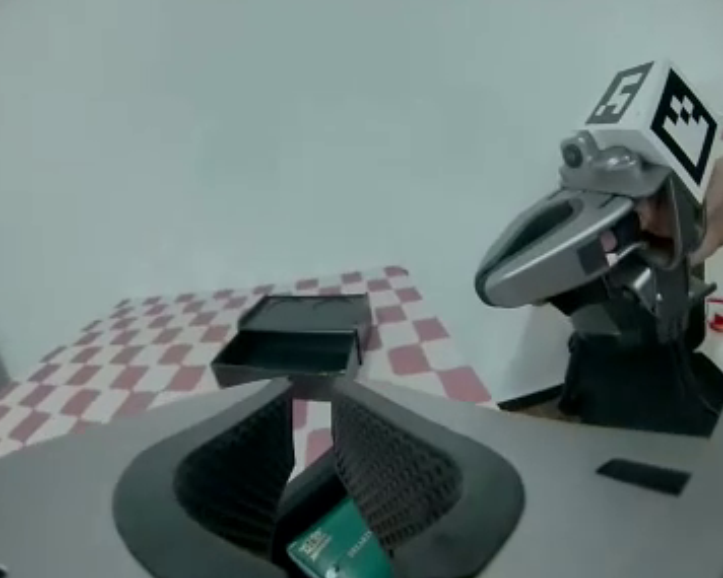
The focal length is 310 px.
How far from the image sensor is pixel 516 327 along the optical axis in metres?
1.192

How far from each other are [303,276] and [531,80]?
101.9cm

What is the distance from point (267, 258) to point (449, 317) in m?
0.680

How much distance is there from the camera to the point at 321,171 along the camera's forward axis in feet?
2.849

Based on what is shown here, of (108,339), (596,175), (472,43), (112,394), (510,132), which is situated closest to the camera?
(596,175)

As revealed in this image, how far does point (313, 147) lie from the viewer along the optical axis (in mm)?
836

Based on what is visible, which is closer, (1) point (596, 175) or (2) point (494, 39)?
(1) point (596, 175)

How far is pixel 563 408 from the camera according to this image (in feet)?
2.622

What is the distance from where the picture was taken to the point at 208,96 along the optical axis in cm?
72.8

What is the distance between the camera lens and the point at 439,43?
75.3cm

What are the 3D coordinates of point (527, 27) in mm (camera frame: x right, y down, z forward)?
(603, -835, 754)

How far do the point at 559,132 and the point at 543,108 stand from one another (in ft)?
0.349

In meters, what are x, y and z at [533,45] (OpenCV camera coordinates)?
(0.619, -0.777, 0.781)

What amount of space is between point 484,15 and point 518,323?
1112 mm

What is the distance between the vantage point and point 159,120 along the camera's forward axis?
73.3 centimetres

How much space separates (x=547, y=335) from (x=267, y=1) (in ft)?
5.261

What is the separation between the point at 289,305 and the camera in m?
0.671

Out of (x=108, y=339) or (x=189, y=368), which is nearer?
(x=189, y=368)

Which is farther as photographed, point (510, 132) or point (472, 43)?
point (510, 132)

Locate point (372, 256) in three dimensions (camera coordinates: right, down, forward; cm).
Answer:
(3.8, -10.5, 100.2)

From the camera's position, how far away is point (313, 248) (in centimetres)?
96.4

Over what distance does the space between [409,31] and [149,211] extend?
3.390ft

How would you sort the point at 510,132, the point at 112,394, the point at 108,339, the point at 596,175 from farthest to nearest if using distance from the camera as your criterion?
the point at 510,132 > the point at 108,339 > the point at 112,394 > the point at 596,175
